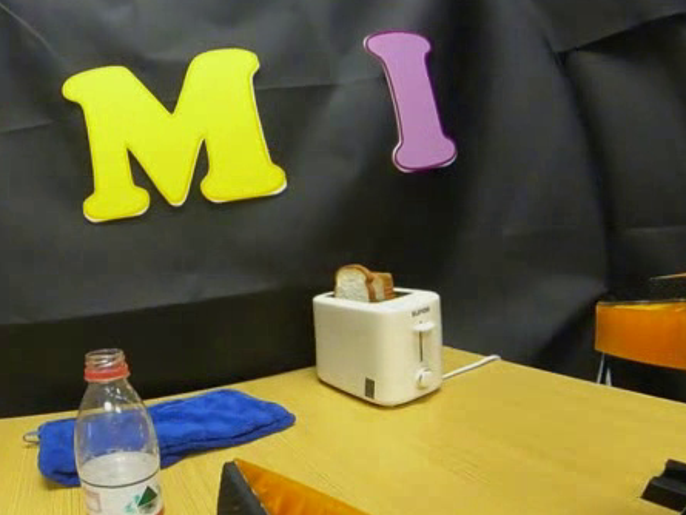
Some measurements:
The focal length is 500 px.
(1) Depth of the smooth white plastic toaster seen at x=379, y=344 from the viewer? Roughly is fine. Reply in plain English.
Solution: Estimated at 64 cm.
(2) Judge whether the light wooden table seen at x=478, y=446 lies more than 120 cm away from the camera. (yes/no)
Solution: no
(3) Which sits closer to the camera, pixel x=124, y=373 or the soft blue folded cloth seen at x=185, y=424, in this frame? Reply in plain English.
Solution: Pixel x=124, y=373 sits closer.
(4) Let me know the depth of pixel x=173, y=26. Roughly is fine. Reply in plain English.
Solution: Maybe 75 cm.
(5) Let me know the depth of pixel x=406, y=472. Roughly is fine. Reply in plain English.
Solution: About 47 cm from the camera.
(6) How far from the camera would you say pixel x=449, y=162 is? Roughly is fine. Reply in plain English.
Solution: That's 93 cm.
